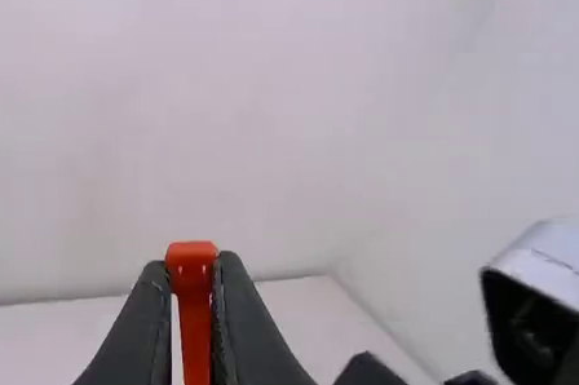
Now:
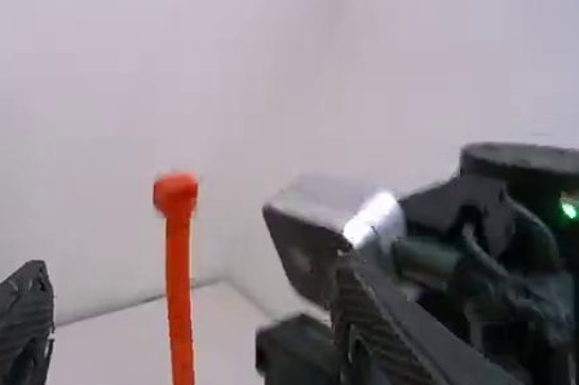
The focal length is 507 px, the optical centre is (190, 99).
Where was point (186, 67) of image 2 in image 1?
[312, 54]
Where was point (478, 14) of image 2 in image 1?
out of view
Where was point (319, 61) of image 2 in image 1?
[454, 59]
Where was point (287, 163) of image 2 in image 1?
[407, 163]
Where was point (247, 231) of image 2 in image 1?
[356, 229]
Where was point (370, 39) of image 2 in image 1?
[516, 38]
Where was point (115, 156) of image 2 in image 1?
[233, 136]
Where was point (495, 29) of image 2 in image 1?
out of view
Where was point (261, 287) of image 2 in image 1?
[366, 288]
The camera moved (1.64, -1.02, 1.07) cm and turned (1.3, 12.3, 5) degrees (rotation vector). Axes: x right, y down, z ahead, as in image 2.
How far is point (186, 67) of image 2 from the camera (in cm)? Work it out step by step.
Same point in image 1: (312, 54)
Lens distortion: small
With the camera's turn undone = (312, 54) rotated by (-1.3, -12.3, -5) degrees = (197, 61)
Parallax in x = 197 - 186 = 11 px
Pixels from centre = 197 - 190 = 7 px
Depth = (focal length * move right - pixels from centre * move ahead) / parallax = (507 * 1.64 - 7 * 1.07) / 11 = (831.48 - 7.49) / 11 = 823.99 / 11 = 74.9 cm
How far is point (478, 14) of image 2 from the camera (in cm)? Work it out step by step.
Same point in image 1: out of view, so can't triangulate
Estimated depth: about 86.7 cm
